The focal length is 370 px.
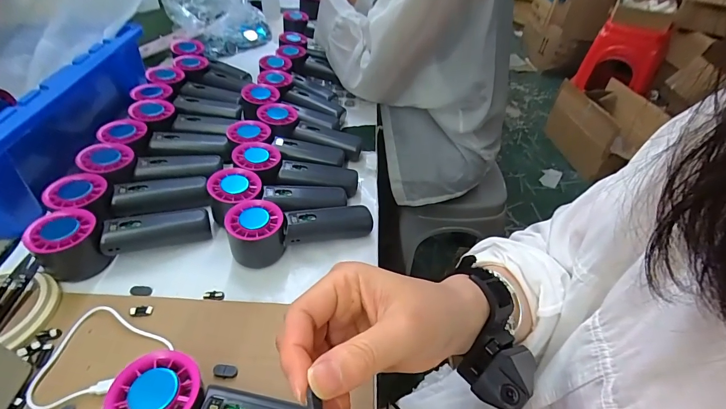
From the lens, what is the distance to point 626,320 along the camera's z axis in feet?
0.75

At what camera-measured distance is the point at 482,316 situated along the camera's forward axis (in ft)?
0.80

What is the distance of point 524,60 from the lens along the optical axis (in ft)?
8.42

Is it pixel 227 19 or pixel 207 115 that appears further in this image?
pixel 227 19

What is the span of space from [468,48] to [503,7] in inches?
4.50

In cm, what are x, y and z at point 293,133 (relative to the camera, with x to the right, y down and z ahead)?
(-9.7, -9.9, 51.3)

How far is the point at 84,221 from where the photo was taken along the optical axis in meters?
0.37

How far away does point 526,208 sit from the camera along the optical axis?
152.2 cm

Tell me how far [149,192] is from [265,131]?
16.1 centimetres

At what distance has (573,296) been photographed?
27.4 cm

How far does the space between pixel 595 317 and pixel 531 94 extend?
2.32 meters

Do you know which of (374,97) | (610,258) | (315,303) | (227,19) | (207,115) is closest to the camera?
(315,303)

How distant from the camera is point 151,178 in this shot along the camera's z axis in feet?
1.46

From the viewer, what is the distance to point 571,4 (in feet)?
7.65

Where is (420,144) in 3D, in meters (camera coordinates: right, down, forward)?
(0.116, -0.120, 0.738)

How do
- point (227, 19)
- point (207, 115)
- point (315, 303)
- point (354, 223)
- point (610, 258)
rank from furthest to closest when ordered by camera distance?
point (227, 19) → point (207, 115) → point (354, 223) → point (610, 258) → point (315, 303)

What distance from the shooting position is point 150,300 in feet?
1.04

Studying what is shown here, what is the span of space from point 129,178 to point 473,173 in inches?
24.27

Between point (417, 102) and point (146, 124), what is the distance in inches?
17.23

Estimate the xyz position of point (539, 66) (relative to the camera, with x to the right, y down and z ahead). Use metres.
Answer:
(1.198, -0.939, 2.481)

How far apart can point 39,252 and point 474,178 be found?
709 millimetres

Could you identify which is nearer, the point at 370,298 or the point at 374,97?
the point at 370,298
